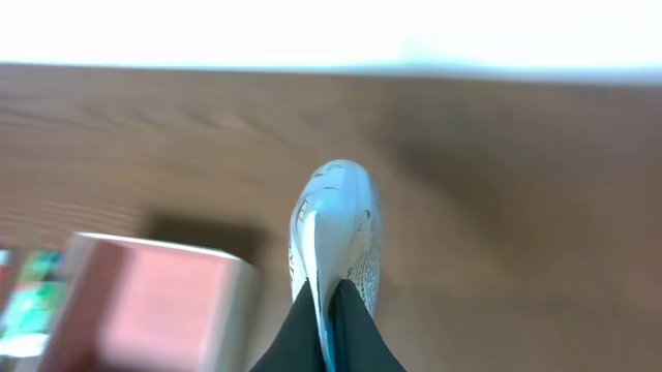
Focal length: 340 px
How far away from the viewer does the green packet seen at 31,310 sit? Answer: Around 43.3 centimeters.
